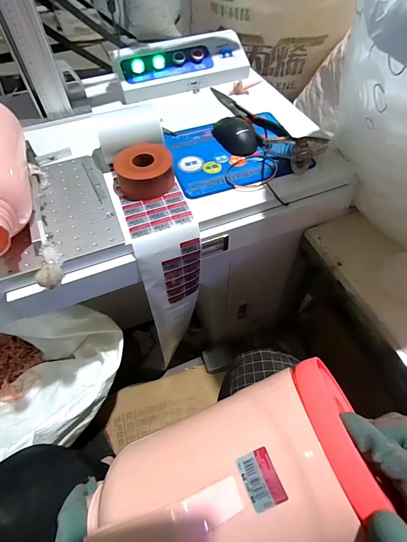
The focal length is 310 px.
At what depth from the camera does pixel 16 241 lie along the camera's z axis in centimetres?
46.6

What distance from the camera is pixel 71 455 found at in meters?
0.426

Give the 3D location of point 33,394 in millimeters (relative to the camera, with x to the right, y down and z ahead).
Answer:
(-387, 281, 708)

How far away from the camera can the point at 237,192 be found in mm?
539

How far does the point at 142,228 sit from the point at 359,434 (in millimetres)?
394

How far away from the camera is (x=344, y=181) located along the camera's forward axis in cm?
58.8

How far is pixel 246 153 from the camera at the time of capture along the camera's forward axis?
1.948ft

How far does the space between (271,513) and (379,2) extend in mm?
453

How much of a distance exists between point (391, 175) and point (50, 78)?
0.659 metres

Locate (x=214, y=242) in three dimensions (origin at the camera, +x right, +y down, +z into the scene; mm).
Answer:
(19, -50, 542)

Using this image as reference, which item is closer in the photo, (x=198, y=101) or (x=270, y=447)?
(x=270, y=447)

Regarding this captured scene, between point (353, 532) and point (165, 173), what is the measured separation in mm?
498

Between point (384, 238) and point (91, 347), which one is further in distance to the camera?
point (91, 347)

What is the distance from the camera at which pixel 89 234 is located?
48.7cm

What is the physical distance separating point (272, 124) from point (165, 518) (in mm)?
664

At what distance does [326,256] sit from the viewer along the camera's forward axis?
60.4 centimetres

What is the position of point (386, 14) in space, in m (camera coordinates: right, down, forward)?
(0.174, -0.244, 0.295)

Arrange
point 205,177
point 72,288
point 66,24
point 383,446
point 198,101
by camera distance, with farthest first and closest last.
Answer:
point 66,24 > point 198,101 > point 205,177 > point 72,288 > point 383,446

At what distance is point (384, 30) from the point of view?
302 millimetres

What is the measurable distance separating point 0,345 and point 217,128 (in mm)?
848

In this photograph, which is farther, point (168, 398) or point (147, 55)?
point (168, 398)

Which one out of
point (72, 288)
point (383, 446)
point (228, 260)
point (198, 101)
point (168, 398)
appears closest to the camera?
point (383, 446)

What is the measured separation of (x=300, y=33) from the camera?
2.929ft
